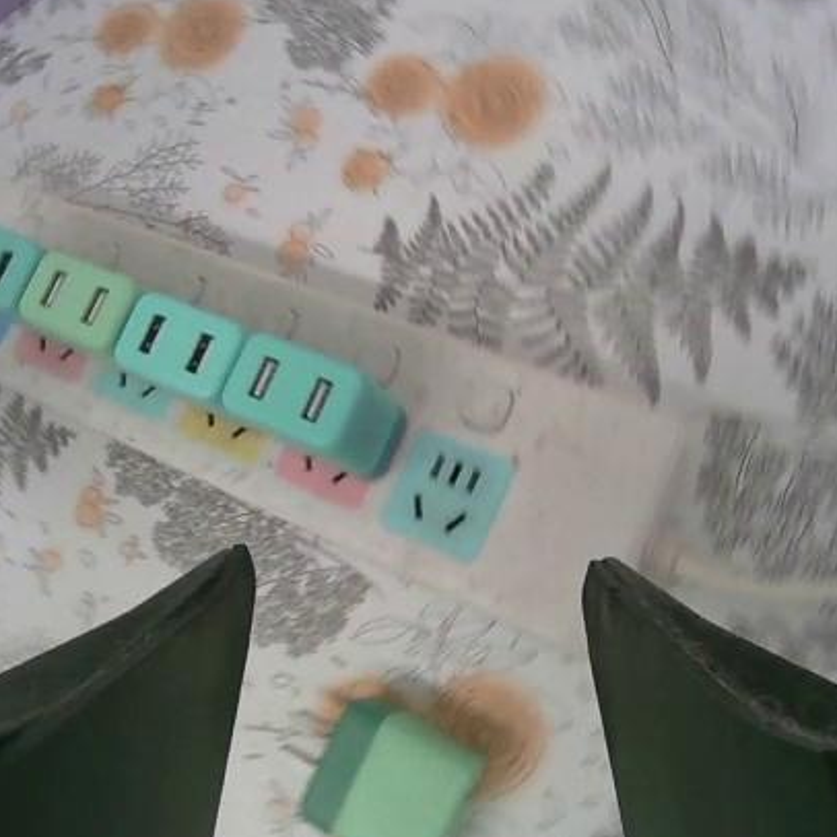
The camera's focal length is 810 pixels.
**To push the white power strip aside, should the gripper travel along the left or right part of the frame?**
Right.

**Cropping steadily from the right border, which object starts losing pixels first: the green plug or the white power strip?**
The white power strip.

